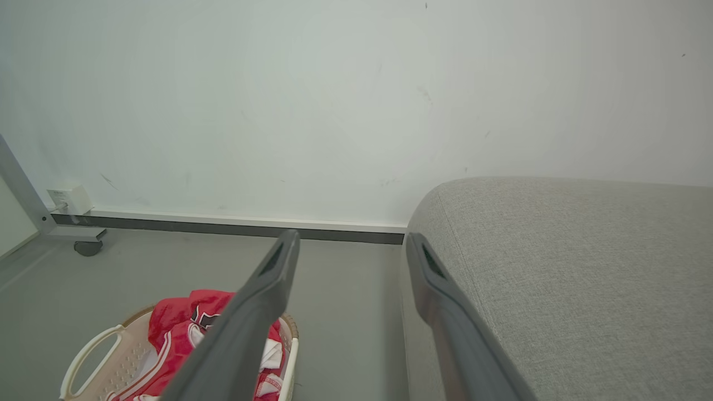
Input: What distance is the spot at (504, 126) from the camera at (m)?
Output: Roughly 0.624 m
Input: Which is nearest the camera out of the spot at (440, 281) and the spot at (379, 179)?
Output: The spot at (440, 281)
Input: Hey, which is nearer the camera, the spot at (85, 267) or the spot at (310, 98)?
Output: The spot at (310, 98)
